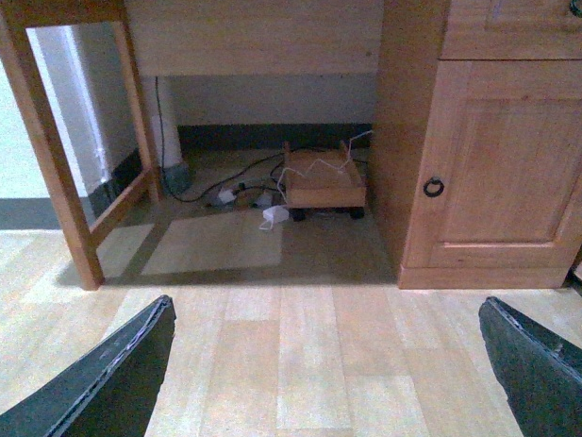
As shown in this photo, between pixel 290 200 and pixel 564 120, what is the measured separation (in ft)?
2.445

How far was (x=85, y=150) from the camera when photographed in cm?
112.3

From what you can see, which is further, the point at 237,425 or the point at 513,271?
the point at 513,271

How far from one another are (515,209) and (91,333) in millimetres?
981

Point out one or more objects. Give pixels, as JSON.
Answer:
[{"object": "wheeled wooden tray", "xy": [323, 184]}]

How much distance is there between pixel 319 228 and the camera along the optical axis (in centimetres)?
119.3

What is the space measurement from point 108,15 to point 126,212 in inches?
21.10

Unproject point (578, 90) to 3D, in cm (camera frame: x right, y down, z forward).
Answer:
(55.0, -24.6, 71.3)

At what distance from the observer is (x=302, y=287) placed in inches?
37.18

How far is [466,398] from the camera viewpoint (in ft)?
2.166

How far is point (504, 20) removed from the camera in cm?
65.6

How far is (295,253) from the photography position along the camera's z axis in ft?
3.534

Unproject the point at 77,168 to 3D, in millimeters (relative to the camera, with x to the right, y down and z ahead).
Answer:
(-617, -145, 1088)

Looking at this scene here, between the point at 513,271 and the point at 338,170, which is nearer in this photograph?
the point at 513,271

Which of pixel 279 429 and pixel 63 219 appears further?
pixel 63 219

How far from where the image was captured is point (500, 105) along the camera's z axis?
726 mm

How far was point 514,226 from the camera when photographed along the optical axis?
0.863 metres

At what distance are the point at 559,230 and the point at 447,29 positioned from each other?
0.540 meters
